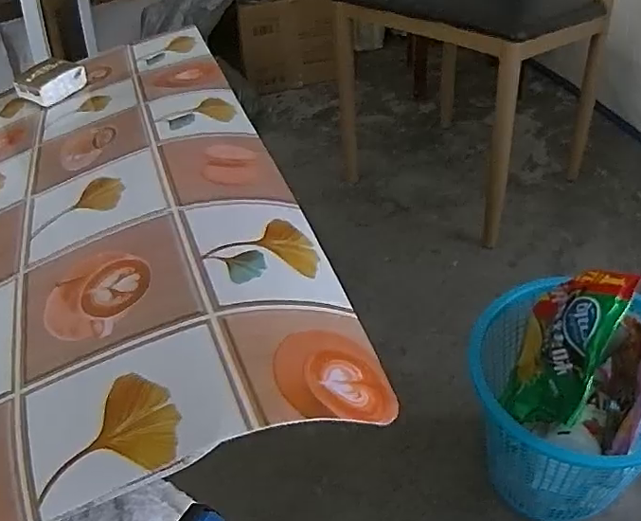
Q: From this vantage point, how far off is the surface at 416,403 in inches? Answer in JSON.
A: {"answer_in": 30.1}
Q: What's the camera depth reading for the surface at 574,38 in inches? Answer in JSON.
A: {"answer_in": 33.7}
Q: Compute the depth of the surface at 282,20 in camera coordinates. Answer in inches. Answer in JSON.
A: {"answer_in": 58.5}
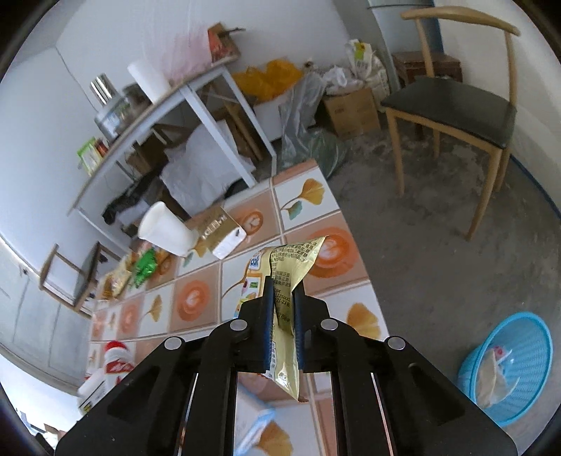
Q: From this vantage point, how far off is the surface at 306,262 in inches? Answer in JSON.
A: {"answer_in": 4.3}
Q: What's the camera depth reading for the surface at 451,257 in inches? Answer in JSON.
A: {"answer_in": 21.5}
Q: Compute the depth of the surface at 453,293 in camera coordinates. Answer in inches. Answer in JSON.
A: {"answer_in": 19.0}
